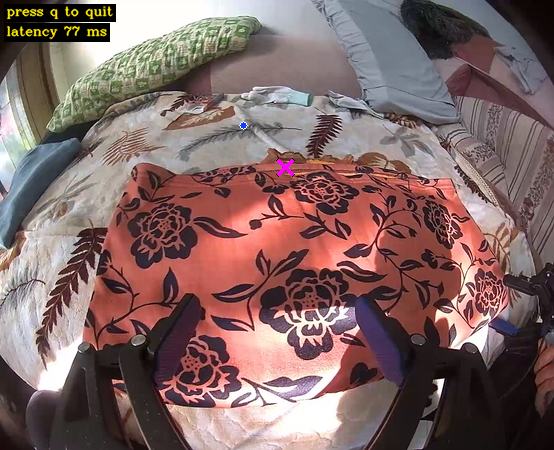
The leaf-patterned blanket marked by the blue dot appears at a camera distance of 37.3 cm.
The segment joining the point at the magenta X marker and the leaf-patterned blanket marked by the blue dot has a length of 18.9 cm.
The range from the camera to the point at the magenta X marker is 26.2 cm.
